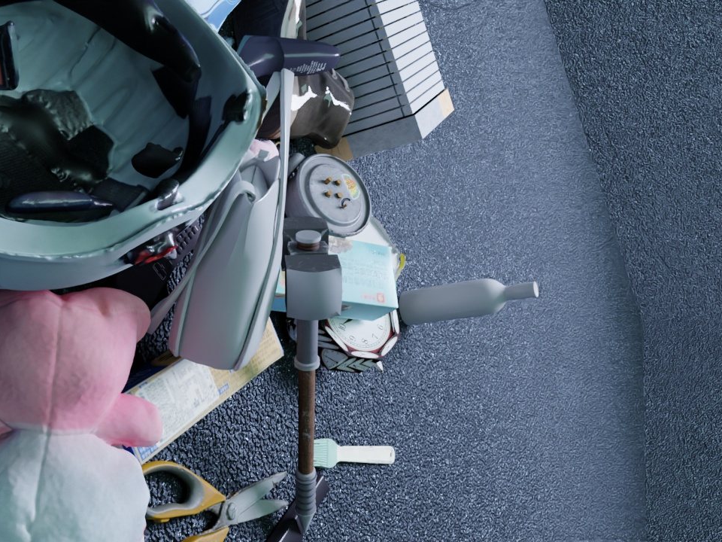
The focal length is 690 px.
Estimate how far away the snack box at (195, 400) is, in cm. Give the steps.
Edge pixels: (127, 450), (276, 333)
True size ≈ 16.2 cm
Size in pixels = sqrt((276 - 127)^2 + (450 - 333)^2) = 189 px
Distance = focal length * true size / size in pixels = 690 * 16.2 / 189 = 59.1 cm
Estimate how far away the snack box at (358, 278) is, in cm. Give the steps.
Edge pixels: (276, 288), (397, 301)
True size ≈ 12.9 cm
Size in pixels = sqrt((397 - 276)^2 + (301 - 288)^2) = 122 px
Distance = focal length * true size / size in pixels = 690 * 12.9 / 122 = 73.0 cm
